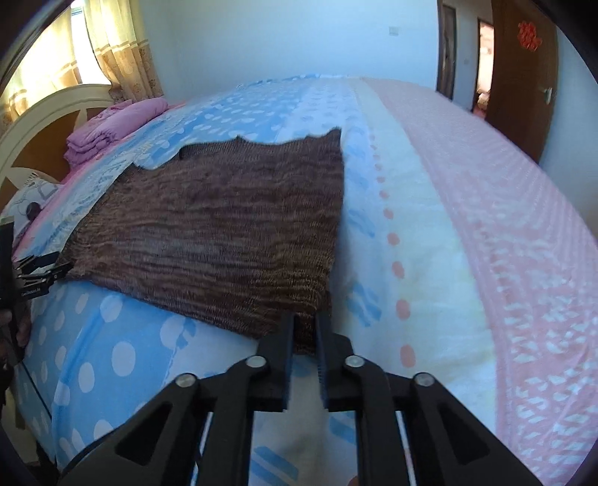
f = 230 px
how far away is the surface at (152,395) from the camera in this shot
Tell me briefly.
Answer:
Around 0.109 meters.
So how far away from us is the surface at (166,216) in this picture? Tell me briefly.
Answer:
Approximately 0.214 meters.
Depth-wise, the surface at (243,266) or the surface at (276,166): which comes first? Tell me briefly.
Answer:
The surface at (243,266), I think.
